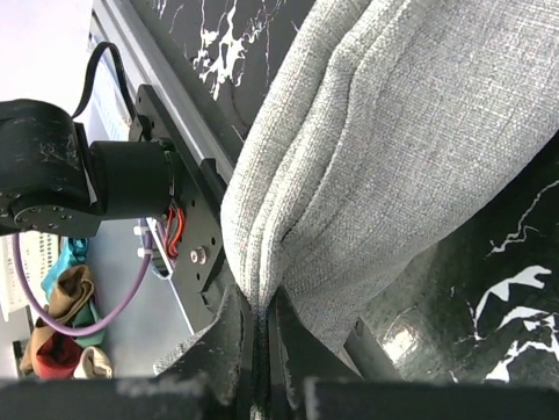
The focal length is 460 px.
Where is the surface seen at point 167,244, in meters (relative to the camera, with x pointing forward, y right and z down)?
(0.382, -0.095, 0.029)

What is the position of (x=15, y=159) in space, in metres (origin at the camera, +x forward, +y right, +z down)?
(0.282, -0.166, -0.032)

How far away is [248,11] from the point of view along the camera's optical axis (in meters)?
0.292

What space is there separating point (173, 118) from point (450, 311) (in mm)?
286

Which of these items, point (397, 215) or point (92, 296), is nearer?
point (397, 215)

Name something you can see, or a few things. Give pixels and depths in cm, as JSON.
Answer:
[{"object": "napkin", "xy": [414, 129], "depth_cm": 13.1}]

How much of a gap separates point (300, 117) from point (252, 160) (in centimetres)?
1.7

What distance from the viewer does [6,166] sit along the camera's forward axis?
10.99 inches

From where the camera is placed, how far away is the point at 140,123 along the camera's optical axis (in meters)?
0.410

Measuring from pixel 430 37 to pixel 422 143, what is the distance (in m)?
0.028

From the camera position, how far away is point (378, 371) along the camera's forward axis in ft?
0.714

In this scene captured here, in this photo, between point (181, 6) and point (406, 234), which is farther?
point (181, 6)

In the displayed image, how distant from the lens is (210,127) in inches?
13.48

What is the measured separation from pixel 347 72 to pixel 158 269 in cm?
34.7

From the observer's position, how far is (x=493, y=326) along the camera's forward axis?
170 mm

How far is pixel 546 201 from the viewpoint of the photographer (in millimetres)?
154

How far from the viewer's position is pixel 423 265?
0.195 meters

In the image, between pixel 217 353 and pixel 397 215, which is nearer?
pixel 217 353
